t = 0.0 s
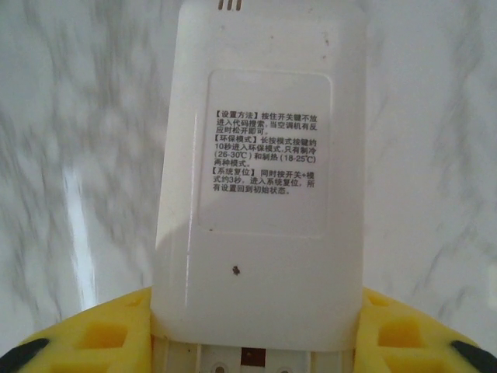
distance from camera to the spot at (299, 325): 7.0 centimetres
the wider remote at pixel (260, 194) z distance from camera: 7.4 centimetres
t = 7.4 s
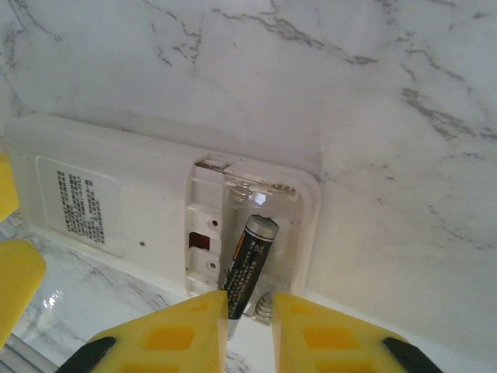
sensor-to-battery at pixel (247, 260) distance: 8.9 centimetres
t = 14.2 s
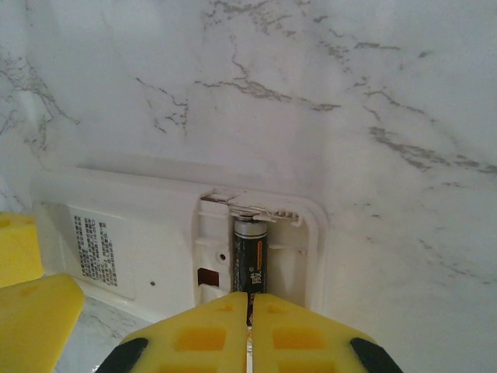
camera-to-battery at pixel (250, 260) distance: 8.7 centimetres
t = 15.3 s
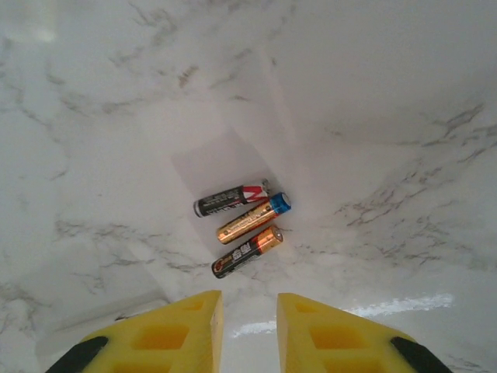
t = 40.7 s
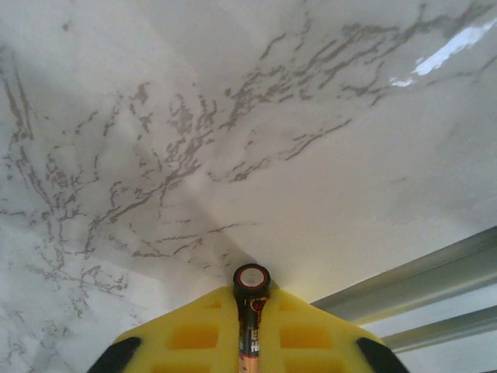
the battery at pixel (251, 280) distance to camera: 8.3 centimetres
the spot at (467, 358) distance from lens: 9.2 centimetres
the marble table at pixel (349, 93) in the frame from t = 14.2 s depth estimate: 7.7 centimetres
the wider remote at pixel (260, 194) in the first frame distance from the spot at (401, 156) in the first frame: 24.5 centimetres
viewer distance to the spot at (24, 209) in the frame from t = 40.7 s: 9.0 centimetres
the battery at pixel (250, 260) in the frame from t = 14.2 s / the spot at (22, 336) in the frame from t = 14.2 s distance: 7.4 centimetres
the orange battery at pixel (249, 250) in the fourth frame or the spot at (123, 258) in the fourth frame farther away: the spot at (123, 258) in the fourth frame
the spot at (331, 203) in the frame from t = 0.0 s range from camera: 7.4 centimetres
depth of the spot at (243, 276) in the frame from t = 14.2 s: 8.9 centimetres
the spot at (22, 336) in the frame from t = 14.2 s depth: 9.2 centimetres
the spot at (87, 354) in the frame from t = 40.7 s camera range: 13.7 centimetres
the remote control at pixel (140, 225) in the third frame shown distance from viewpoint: 10.0 centimetres
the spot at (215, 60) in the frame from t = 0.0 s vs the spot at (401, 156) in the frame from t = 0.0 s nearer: the spot at (215, 60) in the frame from t = 0.0 s
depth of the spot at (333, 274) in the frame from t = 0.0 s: 7.3 centimetres
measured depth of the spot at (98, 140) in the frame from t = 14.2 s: 13.0 centimetres
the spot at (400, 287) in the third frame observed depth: 8.0 centimetres
